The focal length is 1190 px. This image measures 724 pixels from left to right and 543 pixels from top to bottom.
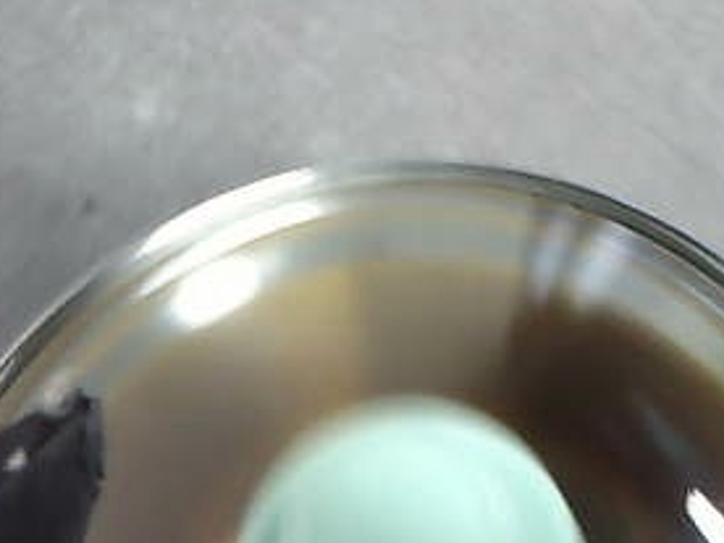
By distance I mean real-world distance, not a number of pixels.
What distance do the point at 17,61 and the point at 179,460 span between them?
258mm

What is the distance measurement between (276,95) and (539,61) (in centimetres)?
9.1

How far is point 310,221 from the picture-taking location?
8.44 inches

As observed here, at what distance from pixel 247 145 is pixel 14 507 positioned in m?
0.297

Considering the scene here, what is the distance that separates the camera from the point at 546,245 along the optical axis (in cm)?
20.9

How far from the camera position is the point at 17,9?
0.431m

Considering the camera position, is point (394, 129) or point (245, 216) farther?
point (394, 129)

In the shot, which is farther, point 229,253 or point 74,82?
point 74,82

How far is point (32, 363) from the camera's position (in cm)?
20.2

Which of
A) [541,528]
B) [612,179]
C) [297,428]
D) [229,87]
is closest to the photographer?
[541,528]

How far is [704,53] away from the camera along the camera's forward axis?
401 mm

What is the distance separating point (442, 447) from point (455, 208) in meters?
0.066

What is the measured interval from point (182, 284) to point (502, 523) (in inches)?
2.96

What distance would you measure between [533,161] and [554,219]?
0.179 meters

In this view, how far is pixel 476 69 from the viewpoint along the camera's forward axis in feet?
1.334

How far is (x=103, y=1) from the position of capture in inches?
16.96

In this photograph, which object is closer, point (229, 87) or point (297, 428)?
point (297, 428)

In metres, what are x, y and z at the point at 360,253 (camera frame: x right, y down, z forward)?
(0.000, -0.003, 0.213)

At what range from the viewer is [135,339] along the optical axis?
20.4cm

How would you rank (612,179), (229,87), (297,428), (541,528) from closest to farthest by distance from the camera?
(541,528)
(297,428)
(612,179)
(229,87)

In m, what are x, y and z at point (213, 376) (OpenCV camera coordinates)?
(-0.024, 0.017, 0.206)

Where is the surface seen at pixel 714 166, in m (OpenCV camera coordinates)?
(0.116, -0.034, 0.382)

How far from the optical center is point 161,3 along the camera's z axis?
0.428 meters
